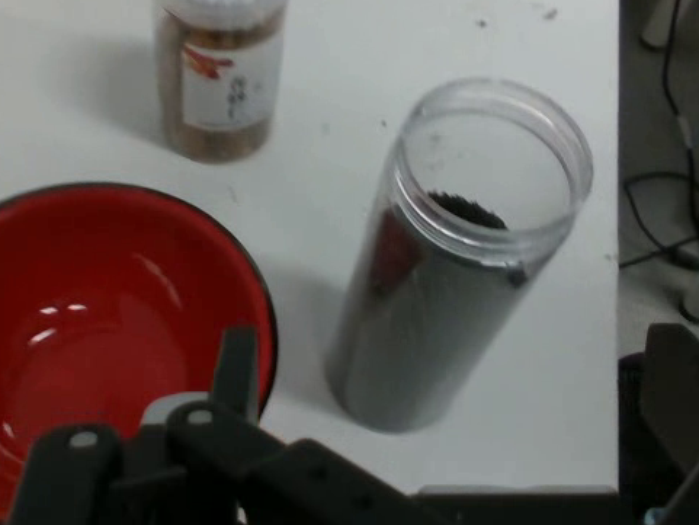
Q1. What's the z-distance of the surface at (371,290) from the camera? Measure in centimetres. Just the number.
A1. 32.5

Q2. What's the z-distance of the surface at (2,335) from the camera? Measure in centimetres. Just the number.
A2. 38.6

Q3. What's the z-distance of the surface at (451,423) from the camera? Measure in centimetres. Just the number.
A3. 41.8

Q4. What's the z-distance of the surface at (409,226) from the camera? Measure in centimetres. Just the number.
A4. 27.6

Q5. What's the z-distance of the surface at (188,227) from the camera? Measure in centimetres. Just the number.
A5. 38.5

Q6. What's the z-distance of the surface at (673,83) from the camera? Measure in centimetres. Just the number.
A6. 128.3

